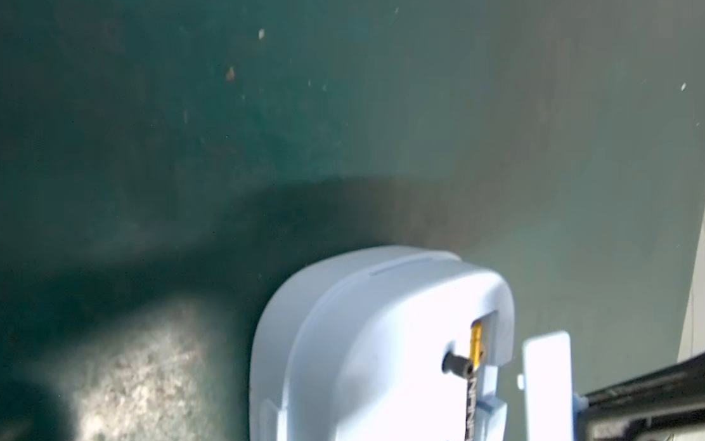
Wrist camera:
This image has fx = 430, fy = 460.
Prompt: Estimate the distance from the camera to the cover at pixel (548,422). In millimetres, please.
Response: 144 mm

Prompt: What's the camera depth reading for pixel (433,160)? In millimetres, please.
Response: 176 mm

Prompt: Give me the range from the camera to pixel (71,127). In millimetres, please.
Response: 84 mm

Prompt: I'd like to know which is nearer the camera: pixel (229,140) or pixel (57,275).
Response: pixel (57,275)

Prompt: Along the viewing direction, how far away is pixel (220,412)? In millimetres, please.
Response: 118 mm

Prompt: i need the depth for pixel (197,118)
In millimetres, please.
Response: 104 mm

